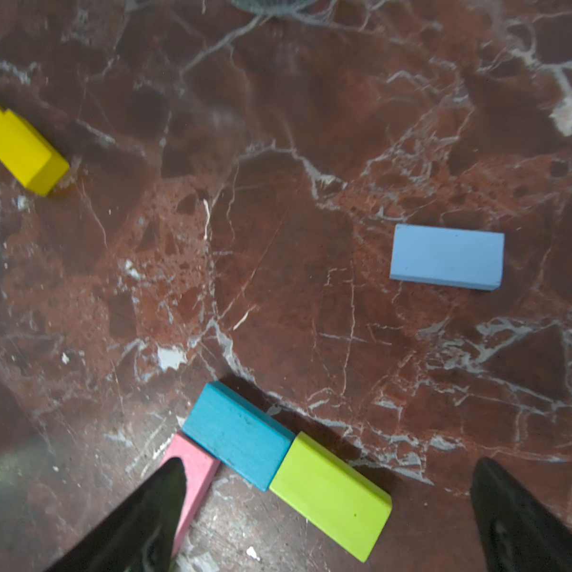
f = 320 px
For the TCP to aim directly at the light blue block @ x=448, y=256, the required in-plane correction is 68 millimetres to the right and 20 millimetres up.
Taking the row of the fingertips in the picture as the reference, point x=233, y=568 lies below it.
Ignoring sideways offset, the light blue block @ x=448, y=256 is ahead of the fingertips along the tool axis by 110 millimetres.
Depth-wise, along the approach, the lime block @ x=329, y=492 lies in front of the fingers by 45 millimetres.
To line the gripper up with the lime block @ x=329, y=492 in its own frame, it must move 80 millimetres down.
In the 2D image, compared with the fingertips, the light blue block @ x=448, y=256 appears higher.
